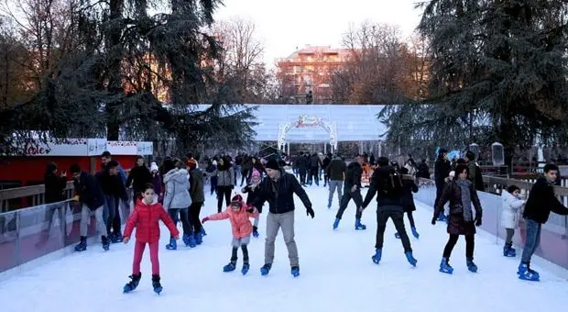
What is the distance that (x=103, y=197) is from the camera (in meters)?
9.62

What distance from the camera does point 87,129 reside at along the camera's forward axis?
445 inches

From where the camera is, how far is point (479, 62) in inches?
762

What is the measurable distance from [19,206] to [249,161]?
520 inches

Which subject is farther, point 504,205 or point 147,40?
point 147,40

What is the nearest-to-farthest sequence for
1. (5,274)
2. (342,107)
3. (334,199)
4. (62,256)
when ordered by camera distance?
(5,274), (62,256), (334,199), (342,107)

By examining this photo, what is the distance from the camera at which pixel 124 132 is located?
803 inches

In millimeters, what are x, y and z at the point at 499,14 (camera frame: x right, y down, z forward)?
(6823, -4476, 19438)

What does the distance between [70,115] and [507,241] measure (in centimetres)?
715

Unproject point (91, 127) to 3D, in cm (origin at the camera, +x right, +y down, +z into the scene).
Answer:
(-357, -53, 1137)

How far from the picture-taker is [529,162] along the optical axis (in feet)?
78.4

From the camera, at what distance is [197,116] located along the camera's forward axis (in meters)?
21.7

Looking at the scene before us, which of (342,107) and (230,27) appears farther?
(230,27)

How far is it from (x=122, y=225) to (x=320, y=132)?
86.6 ft

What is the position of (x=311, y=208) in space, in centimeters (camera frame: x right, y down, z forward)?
(31, 61, 709)

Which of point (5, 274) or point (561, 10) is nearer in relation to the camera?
point (5, 274)

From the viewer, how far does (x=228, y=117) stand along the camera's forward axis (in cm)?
2175

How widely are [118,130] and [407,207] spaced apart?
12444 millimetres

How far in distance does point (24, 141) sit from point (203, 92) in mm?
10903

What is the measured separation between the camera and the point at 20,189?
987cm

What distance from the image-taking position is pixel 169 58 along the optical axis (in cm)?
2044

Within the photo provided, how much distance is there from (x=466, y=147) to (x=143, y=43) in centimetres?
1117

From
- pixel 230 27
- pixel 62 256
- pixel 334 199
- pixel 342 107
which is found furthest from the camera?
pixel 230 27
